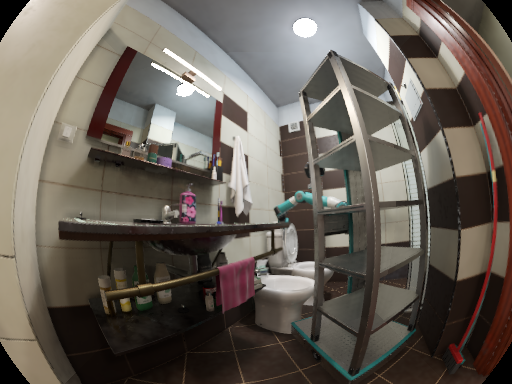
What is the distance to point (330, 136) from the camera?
2256 millimetres

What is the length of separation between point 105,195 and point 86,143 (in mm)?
251

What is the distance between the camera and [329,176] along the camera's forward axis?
2211 mm

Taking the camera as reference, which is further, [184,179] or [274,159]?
[274,159]

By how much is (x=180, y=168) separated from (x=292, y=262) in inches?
54.23

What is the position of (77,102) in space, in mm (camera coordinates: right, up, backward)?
(-798, 400, -435)

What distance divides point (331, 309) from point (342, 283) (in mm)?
1498

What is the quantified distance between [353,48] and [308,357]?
107.21 inches

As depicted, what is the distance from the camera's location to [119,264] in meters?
0.594

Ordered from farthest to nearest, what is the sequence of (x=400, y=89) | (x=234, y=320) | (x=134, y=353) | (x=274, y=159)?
(x=274, y=159)
(x=234, y=320)
(x=400, y=89)
(x=134, y=353)

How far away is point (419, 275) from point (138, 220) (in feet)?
4.645

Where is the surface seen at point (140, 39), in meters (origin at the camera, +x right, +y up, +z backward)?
(-0.736, 0.971, -0.667)

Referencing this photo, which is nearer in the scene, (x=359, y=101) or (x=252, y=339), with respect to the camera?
(x=359, y=101)

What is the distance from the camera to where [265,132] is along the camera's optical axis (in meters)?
2.078

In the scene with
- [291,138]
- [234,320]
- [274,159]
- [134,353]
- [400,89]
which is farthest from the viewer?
[291,138]

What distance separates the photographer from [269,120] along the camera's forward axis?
7.345 ft

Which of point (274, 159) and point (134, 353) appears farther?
point (274, 159)

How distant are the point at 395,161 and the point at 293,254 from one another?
1334 millimetres

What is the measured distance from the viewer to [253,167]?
1.734 meters

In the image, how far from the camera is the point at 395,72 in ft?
2.713

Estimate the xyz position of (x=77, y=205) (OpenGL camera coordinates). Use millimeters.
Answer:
(-724, -55, -465)

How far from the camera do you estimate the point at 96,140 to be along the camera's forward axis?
0.540 meters

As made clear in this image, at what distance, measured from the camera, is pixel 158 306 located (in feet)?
1.771
